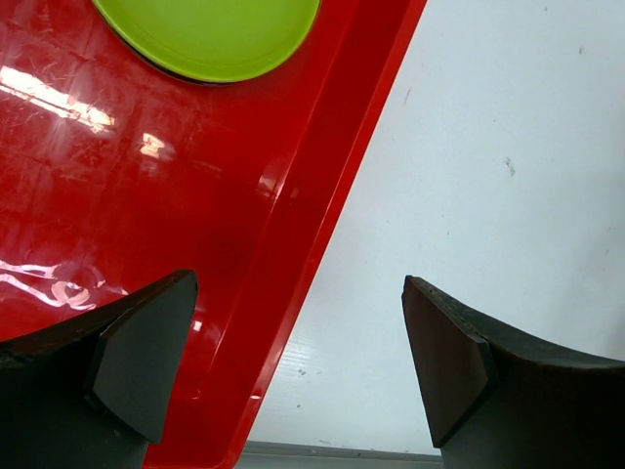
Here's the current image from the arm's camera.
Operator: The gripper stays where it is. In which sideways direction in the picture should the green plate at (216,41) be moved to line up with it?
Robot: Right
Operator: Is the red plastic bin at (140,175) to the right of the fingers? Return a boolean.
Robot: False
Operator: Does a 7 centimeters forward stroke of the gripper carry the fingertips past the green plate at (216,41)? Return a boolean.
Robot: False
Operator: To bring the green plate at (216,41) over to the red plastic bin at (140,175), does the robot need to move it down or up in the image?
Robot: Down
